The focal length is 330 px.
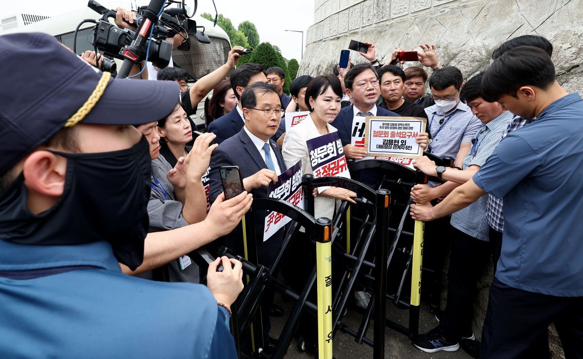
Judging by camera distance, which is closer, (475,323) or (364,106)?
(475,323)

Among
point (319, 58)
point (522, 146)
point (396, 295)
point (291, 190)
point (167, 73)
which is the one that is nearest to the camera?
point (522, 146)

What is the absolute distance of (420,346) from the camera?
258 centimetres

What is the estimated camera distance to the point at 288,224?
2.52 metres

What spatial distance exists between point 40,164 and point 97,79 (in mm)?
214

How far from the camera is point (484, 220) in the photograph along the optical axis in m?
2.38

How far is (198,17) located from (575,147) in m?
8.57

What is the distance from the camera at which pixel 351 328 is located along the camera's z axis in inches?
115

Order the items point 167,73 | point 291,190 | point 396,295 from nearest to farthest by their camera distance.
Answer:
point 291,190 → point 396,295 → point 167,73

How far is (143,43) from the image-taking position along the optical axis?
2.64 m

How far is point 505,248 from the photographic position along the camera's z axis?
72.7 inches

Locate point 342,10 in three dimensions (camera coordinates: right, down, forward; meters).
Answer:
(1.85, -6.08, 11.88)

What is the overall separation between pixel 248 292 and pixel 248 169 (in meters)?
0.89

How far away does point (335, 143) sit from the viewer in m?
2.50

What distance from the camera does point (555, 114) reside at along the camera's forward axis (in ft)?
5.38

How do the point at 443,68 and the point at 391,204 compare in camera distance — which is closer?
the point at 391,204

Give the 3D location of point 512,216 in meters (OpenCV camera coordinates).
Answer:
(1.20, 0.20, 1.79)

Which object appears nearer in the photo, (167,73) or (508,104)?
(508,104)

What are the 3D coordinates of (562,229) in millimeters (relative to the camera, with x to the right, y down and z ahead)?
(1361, 253, 1651)

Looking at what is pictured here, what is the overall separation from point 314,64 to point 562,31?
984cm

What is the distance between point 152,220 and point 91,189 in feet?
2.98

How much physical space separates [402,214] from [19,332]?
2.38 m

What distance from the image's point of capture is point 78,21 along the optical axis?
6672 millimetres
